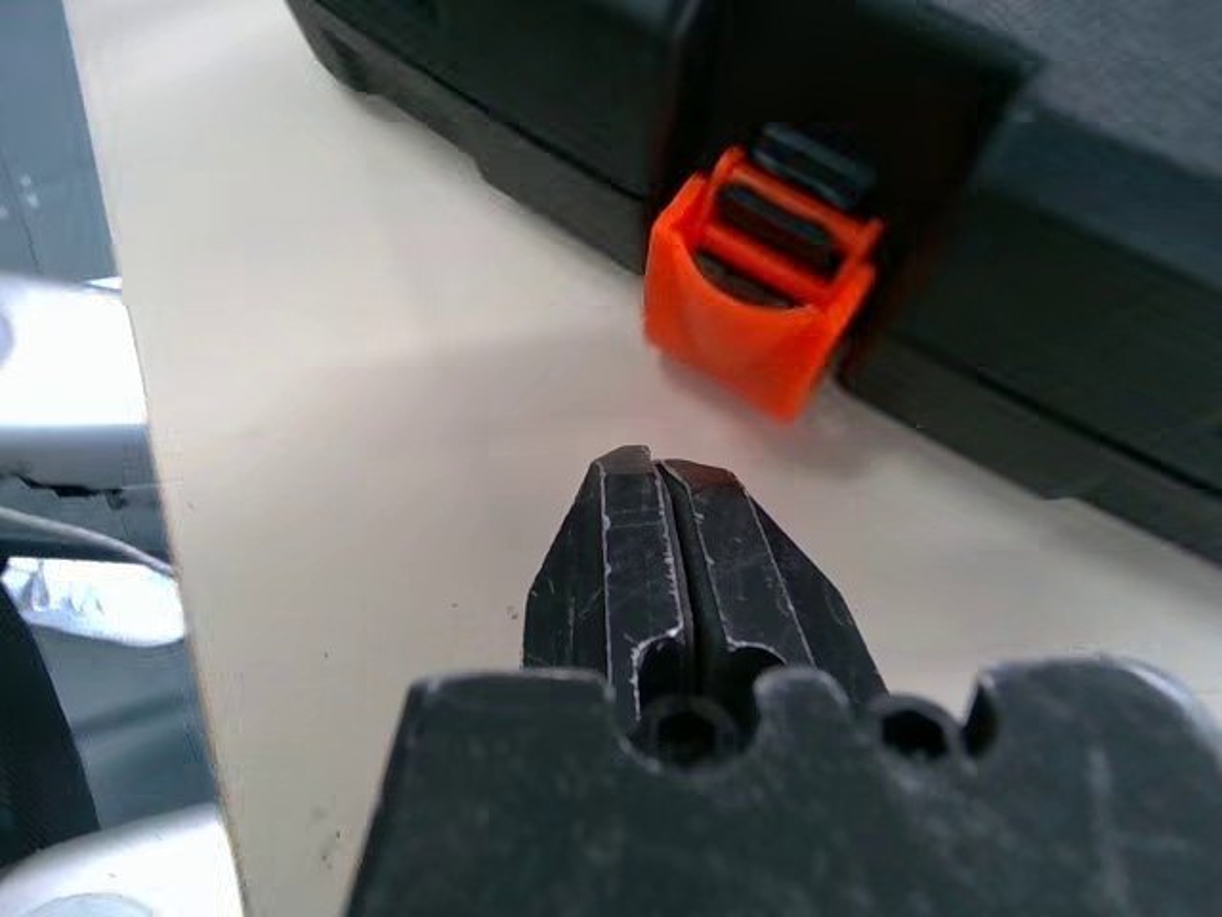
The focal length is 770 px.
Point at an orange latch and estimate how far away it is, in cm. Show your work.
Location: (749, 310)
Endpoints: (658, 221), (845, 328)
Apparent span = sqrt((845 - 658)**2 + (328 - 221)**2) = 215 px
True span ~ 2.8 cm
Distance = focal length * true span / apparent span = 770 * 2.8 / 215 = 10.0 cm
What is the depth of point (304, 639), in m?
0.118
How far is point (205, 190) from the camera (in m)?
0.152
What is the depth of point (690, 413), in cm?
12.9
